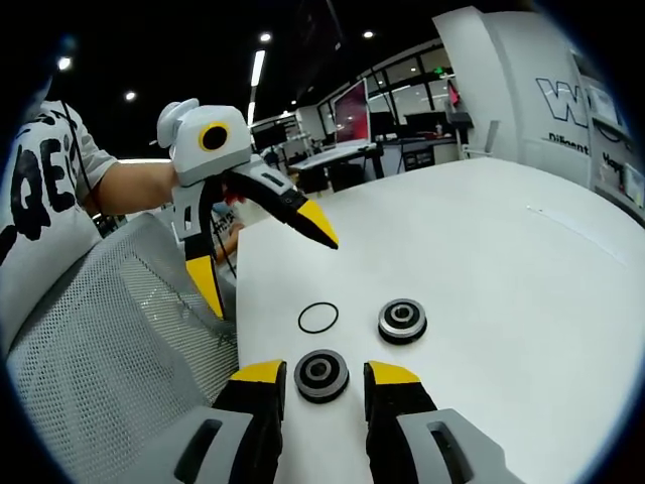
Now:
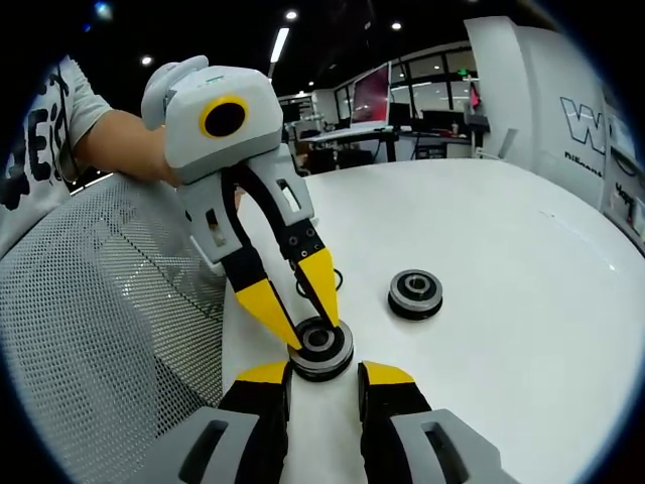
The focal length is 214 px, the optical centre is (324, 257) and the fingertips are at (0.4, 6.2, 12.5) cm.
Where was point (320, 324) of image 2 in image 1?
[320, 357]
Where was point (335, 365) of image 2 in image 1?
[334, 390]
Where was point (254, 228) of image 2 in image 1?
[253, 261]
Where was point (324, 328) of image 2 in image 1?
[322, 360]
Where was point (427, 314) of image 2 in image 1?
[414, 337]
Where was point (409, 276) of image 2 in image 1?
[395, 307]
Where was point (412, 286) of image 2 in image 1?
[397, 316]
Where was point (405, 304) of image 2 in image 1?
[392, 333]
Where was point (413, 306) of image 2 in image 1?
[400, 333]
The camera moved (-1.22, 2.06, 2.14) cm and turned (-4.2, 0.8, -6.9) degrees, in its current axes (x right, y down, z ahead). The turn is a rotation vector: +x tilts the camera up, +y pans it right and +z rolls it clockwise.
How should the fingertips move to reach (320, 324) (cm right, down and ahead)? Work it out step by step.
In image 1: (320, 357)
Lens distortion: too large to triangulate
Depth by eye ≈ 13.5 cm
Right of the camera ≈ -0.2 cm
Down from the camera ≈ 4.4 cm
From the fingertips = (right, down, depth) - fingertips = (-0.2, 4.4, 13.5) - (0.4, 6.2, 12.5) = (-0.6, -1.8, 1.0) cm
If I closed now, would that point be between the fingertips? no
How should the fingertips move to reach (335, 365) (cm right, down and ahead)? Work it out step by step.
In image 1: (334, 390)
Lens distortion: too large to triangulate
Depth by eye ≈ 11.3 cm
Right of the camera ≈ 0.7 cm
Down from the camera ≈ 6.3 cm
From the fingertips = (right, down, depth) - fingertips = (0.7, 6.3, 11.3) - (0.4, 6.2, 12.5) = (0.3, 0.1, -1.2) cm
If I closed now, would that point be between the fingertips? yes
